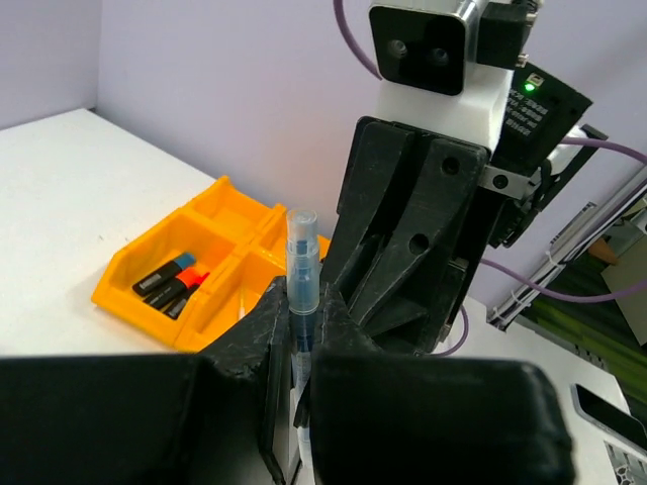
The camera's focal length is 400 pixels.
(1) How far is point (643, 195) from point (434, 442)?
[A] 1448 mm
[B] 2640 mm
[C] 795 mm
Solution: [C] 795 mm
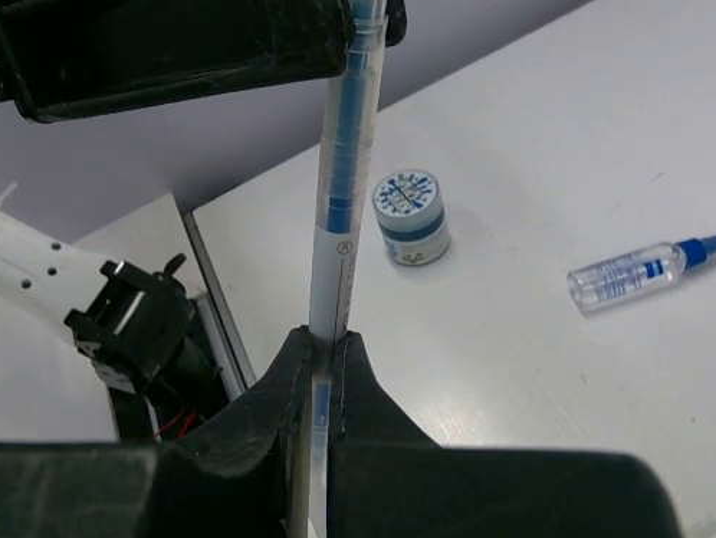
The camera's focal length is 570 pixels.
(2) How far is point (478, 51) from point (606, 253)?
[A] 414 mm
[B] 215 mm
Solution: [A] 414 mm
